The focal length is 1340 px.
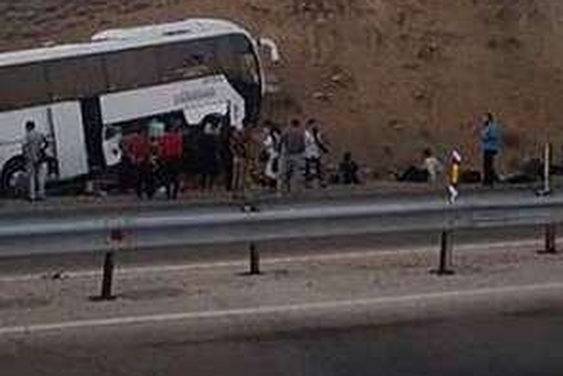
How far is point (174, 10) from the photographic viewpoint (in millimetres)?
46490

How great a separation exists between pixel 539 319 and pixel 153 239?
343cm

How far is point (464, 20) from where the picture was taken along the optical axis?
48080 millimetres

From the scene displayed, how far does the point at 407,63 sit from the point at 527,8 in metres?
6.72

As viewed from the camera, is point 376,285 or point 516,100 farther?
point 516,100

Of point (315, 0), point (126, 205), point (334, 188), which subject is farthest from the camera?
point (315, 0)

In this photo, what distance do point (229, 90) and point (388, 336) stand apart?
72.4 feet

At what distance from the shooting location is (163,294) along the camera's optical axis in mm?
11786

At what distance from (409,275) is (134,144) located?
1547cm

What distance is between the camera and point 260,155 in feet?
102

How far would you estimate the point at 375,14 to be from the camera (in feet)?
155

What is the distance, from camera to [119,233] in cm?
1172

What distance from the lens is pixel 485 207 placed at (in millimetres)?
13227

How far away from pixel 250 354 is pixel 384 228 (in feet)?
12.1

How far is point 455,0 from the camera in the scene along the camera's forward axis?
48942mm

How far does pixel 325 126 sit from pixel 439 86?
570 centimetres

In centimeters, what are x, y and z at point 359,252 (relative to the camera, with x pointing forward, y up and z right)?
(1527, -73, 89)

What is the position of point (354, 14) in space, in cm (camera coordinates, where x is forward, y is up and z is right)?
(4716, 613, 256)

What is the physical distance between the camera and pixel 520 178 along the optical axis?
28.8 metres

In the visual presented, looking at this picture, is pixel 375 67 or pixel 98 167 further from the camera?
pixel 375 67

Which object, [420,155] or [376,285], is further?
[420,155]

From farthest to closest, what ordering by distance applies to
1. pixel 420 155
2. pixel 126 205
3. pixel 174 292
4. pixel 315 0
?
1. pixel 315 0
2. pixel 420 155
3. pixel 126 205
4. pixel 174 292

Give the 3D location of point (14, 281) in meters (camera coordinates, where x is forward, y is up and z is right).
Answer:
(12.92, -0.89, -2.55)
